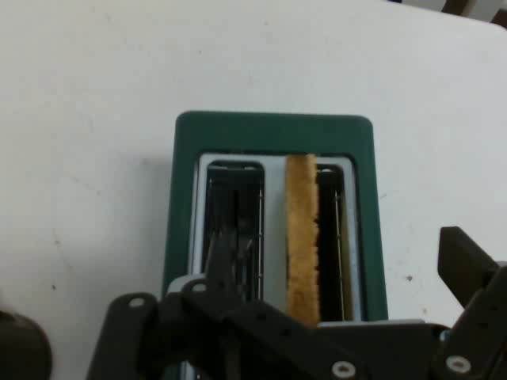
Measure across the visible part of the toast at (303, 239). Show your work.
Actual span ≈ 1.5 cm
Opposite edges: (286, 240), (317, 239)
Span in pixels = √((317 - 286)² + (240 - 239)²) = 31 px
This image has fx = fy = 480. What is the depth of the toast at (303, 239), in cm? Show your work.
Depth = focal length · actual span / span in pixels = 480 · 1.5 / 31 = 23.2 cm
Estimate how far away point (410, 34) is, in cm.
55.6
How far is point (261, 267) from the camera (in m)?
0.284
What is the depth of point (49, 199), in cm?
45.8
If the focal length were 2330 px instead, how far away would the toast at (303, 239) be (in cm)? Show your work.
Depth = focal length · actual span / span in pixels = 2330 · 1.5 / 31 = 112.7 cm
